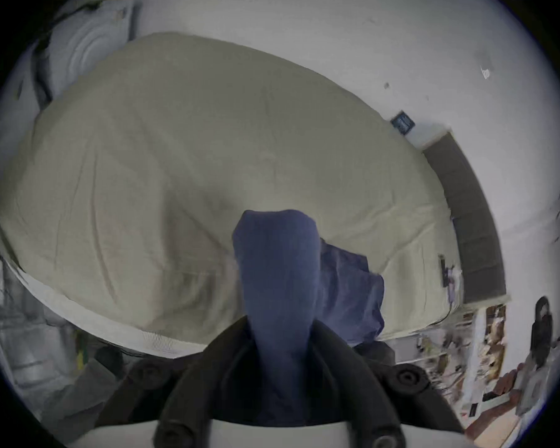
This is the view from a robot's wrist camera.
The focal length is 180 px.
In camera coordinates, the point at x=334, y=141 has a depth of 45.7 centimeters.
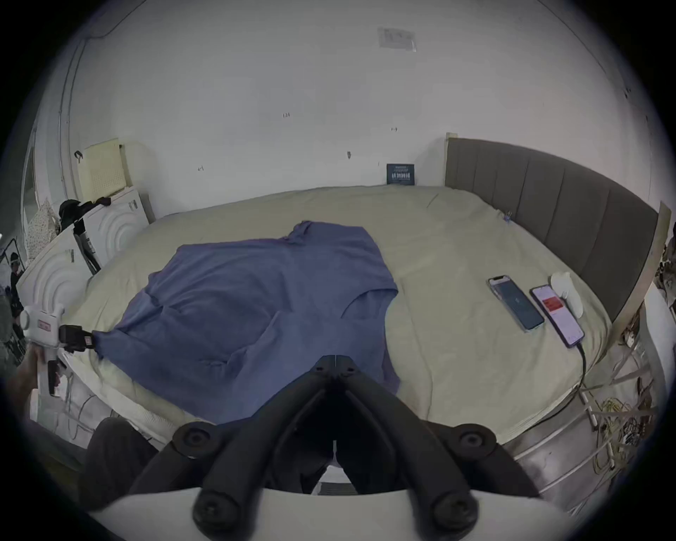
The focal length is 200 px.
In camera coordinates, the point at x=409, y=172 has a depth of 108.5 centimeters.
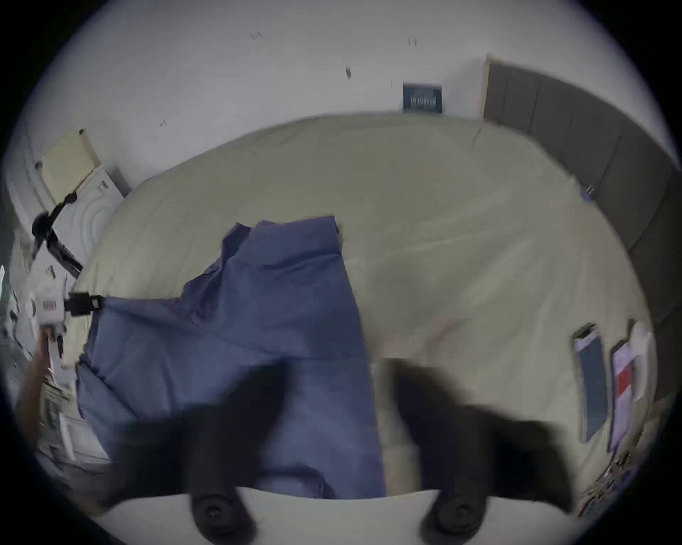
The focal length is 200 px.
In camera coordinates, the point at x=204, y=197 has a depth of 34.1 centimeters.
